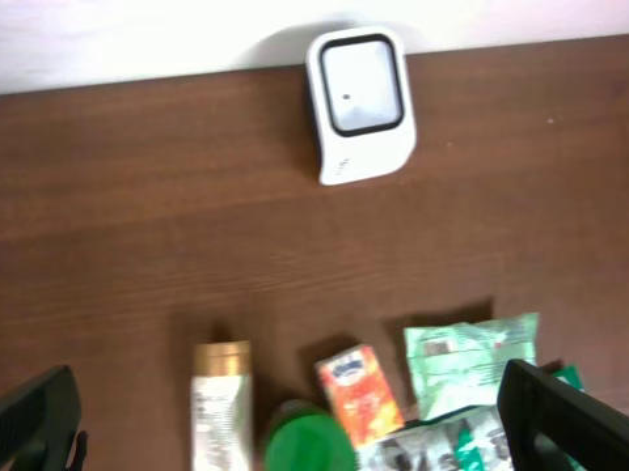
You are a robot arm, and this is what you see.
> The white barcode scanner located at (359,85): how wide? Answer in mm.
It measures about 92 millimetres.
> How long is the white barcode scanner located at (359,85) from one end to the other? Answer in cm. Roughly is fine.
Roughly 14 centimetres.
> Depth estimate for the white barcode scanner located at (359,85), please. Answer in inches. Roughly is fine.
Looks like 15 inches.
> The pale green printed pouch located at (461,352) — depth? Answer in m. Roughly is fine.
Maybe 0.39 metres.
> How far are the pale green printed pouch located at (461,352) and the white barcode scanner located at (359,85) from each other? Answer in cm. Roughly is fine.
Close to 26 centimetres.
